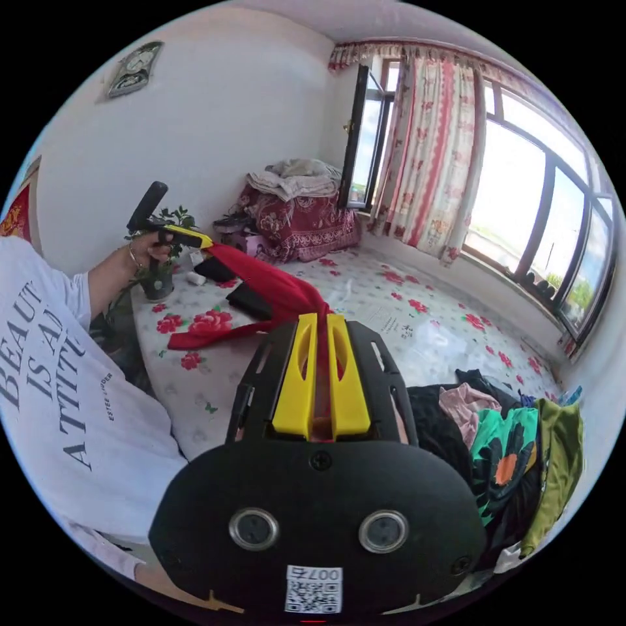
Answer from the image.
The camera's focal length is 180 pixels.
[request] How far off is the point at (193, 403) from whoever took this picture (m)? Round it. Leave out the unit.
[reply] 0.44
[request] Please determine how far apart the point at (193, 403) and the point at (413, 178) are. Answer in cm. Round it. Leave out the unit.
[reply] 194
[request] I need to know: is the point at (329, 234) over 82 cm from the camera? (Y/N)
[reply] Y.
